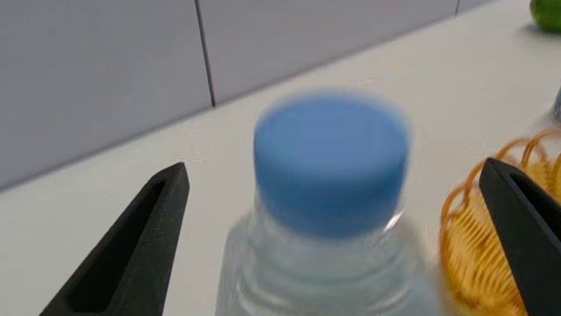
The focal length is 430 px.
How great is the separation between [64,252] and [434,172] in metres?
0.289

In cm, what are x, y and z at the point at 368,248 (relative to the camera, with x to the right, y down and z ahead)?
(6.1, 6.3, 28.9)

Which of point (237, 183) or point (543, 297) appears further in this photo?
point (237, 183)

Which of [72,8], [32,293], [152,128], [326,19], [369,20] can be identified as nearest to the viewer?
[32,293]

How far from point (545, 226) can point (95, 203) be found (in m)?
0.325

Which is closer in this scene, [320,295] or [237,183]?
[320,295]

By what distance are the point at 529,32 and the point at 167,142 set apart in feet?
1.660

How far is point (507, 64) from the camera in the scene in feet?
1.664

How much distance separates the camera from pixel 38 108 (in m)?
0.349

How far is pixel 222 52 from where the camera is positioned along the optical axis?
42.7 centimetres

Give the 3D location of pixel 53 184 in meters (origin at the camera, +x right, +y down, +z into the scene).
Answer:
(-0.187, 0.023, 0.364)

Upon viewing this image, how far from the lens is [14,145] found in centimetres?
35.1

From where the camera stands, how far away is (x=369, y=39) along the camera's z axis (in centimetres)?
54.9

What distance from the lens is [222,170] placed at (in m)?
0.369

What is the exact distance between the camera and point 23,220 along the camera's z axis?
0.330 meters

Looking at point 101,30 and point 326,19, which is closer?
point 101,30

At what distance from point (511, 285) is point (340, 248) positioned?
0.357 feet

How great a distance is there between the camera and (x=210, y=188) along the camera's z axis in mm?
350

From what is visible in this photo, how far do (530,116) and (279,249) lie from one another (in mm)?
299

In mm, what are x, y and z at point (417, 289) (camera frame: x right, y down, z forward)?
(86, 83, 257)

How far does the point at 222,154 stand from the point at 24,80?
158 millimetres

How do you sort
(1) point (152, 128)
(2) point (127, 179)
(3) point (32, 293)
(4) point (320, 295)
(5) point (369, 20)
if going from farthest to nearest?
(5) point (369, 20) → (1) point (152, 128) → (2) point (127, 179) → (3) point (32, 293) → (4) point (320, 295)

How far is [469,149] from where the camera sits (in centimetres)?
37.4
